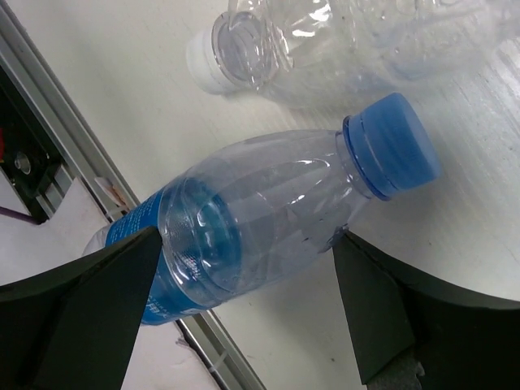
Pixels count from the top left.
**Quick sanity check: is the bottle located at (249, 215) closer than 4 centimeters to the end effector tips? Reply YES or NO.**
YES.

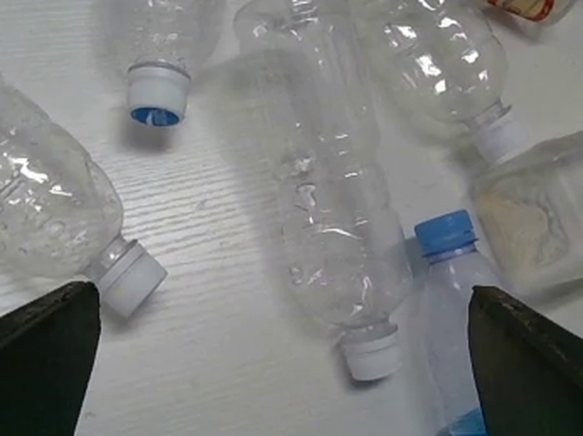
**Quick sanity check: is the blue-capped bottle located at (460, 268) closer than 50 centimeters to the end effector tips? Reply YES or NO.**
YES.

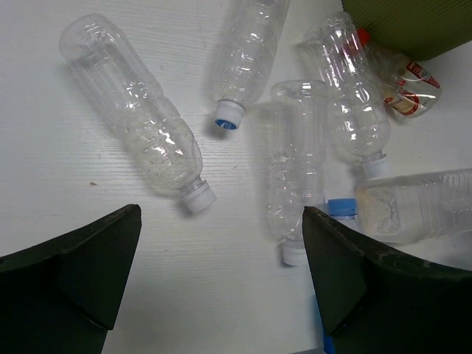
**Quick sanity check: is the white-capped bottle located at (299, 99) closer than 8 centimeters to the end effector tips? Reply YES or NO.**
NO.

